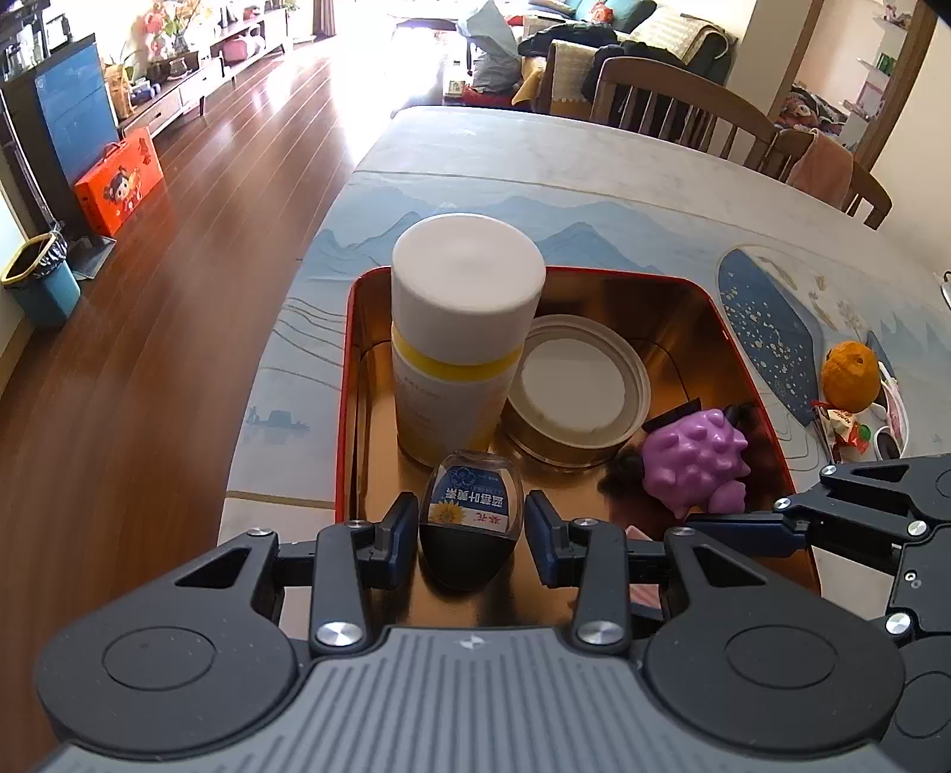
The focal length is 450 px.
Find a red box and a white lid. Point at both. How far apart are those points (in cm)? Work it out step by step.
Red box: pixel (126, 170), depth ≈ 131.1 cm
White lid: pixel (467, 275), depth ≈ 11.9 cm
Offset across the image ≈ 176.9 cm
Depth offset = 131.1 − 11.9 = 119.2 cm
Total distance = √(offset across the image² + depth offset²) = √(176.9² + 119.2²) = 213.3 cm
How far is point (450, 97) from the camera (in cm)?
217.2
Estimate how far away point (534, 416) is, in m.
0.197
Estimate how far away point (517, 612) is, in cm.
17.2
